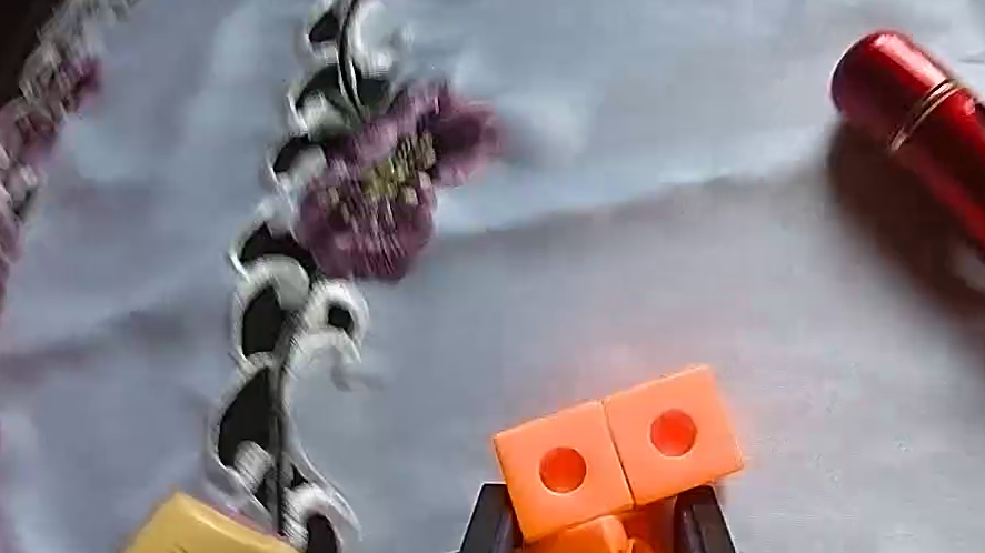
Input: Look at the cloth at (453,129). Is the orange cube block at (668,425) farther from the camera than that, or closer?
Output: Closer.
Input: Which horizontal direction in the frame leads the orange cube block at (668,425) to the cloth at (453,129)?
Output: Left.
Input: At a 9 mm opening, is the orange cube block at (668,425) too wide for the gripper fingers? Answer yes or no.
Output: Yes.
Input: quick one: in the image, would the cloth at (453,129) go down or up to get to the orange cube block at (668,425)?
Output: Down.
